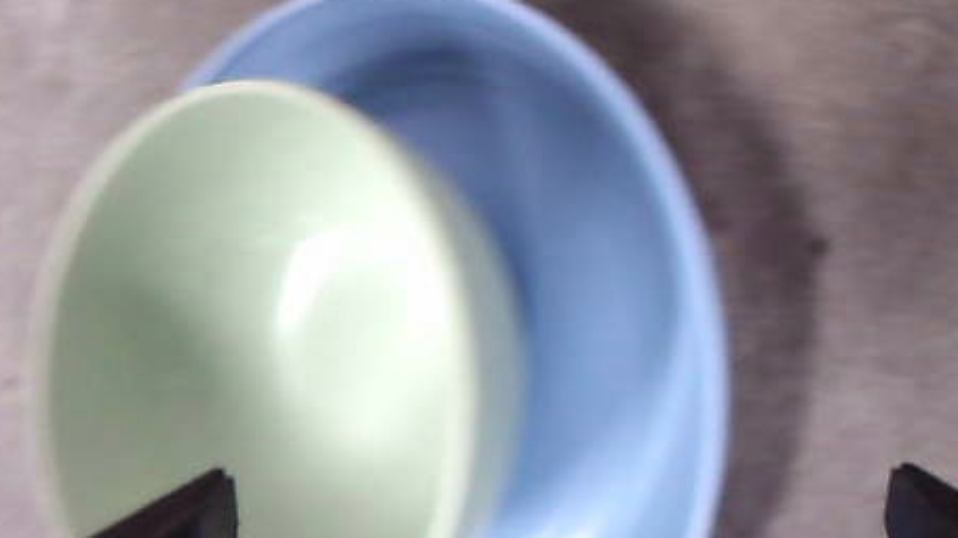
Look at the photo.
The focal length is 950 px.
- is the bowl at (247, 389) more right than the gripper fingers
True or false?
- False
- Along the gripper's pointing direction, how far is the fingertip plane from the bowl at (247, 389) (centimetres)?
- 14.0 centimetres
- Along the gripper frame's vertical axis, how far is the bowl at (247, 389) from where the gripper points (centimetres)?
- Down 6.0 centimetres
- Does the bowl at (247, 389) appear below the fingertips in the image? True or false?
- False
